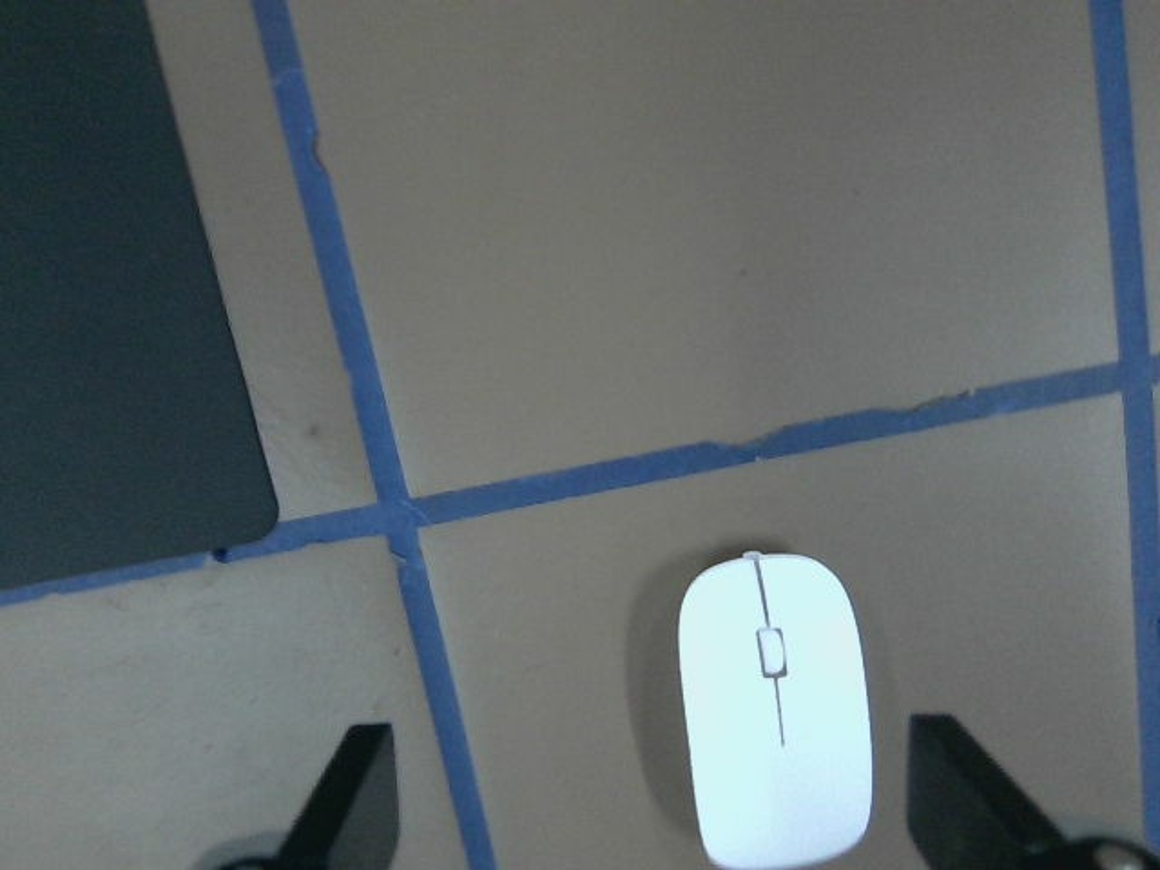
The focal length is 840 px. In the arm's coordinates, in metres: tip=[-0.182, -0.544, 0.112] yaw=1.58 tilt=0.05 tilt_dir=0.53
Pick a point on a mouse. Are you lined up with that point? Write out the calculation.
Mouse: pixel (774, 698)
Spot straight below the gripper: (612, 557)
Offset right in the image ~ 0.050 m
Offset up in the image ~ -0.043 m
Image right, in the arm's axes = (cos(yaw), sin(yaw)) = (cos(1.58), sin(1.58)) = (-0.009, 1.000)
Image up, in the arm's axes = (-sin(yaw), cos(yaw)) = (-1.000, -0.009)
Move = offset right * image right + offset up * image up = 0.050 * (-0.009, 1.000) + (-0.043) * (-1.000, -0.009) = (0.043, 0.050) m
Target = tip + move = (-0.182, -0.544) + (0.043, 0.050) = (-0.139, -0.494) m
Length of the move = sqrt(0.043**2 + 0.050**2) = 0.066 m
Lined up (within 0.02 m)? 0.066 >= 0.02, so no
